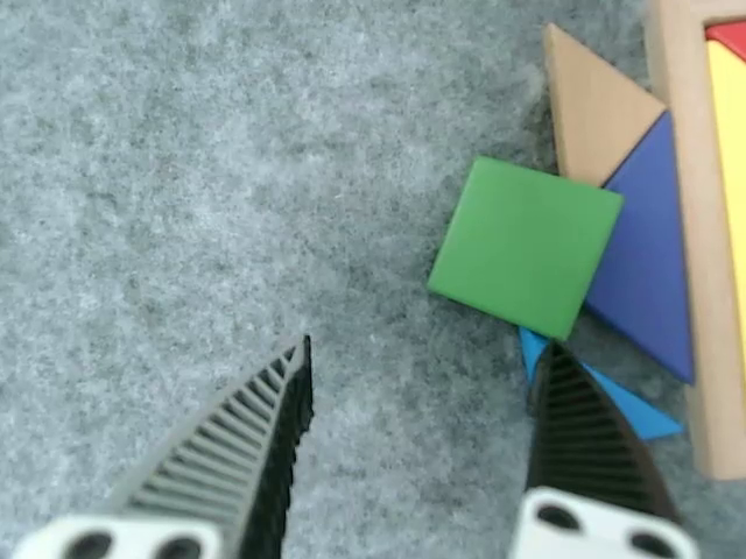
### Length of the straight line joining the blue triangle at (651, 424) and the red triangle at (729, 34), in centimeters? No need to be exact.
About 9 cm, straight-line.

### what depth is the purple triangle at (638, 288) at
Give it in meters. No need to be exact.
Depth: 0.13 m.

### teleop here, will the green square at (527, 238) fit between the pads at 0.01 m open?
no

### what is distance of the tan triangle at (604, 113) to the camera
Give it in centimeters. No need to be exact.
13 cm or so.

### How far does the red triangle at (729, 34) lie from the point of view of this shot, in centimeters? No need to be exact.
It's roughly 12 cm from the lens.

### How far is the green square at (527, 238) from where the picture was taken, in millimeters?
Estimated at 123 mm.

